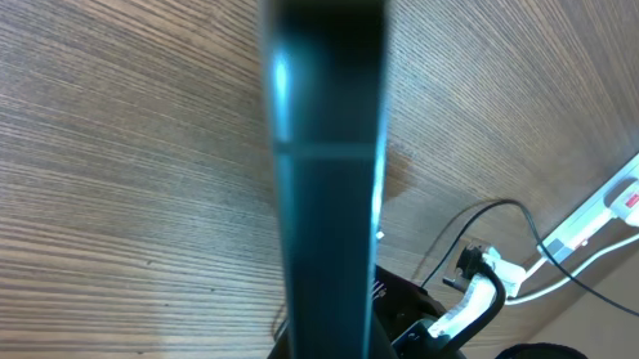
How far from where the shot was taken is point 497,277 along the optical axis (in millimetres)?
289

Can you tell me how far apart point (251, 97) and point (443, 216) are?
246mm

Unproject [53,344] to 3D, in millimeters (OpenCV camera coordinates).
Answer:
(-185, 115, 295)

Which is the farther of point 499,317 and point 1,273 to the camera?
point 499,317

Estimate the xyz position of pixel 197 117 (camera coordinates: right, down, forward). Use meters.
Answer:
(-0.066, -0.033, 0.229)

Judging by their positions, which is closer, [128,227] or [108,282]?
[128,227]

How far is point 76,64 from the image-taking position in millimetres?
188

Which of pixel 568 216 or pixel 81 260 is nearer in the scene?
pixel 81 260

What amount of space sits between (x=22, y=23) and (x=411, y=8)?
18.9 centimetres

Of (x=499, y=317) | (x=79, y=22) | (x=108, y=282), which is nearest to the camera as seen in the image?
(x=79, y=22)

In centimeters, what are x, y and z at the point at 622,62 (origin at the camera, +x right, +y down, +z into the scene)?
(27.4, -10.6, 36.3)

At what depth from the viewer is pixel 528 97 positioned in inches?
13.31

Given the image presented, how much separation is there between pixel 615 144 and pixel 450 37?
327 mm

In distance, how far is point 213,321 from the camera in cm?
35.5

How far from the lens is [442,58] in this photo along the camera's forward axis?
10.76 inches

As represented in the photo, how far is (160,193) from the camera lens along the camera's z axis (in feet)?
0.822

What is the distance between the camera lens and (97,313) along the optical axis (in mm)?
293

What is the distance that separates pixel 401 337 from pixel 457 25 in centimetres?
20.9

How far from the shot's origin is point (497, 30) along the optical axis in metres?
0.277

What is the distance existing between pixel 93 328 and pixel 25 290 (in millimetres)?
63

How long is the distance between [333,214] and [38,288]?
0.282 metres

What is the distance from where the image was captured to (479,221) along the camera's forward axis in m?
0.443

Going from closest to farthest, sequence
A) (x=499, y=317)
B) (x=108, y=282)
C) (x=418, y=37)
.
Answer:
(x=418, y=37), (x=108, y=282), (x=499, y=317)
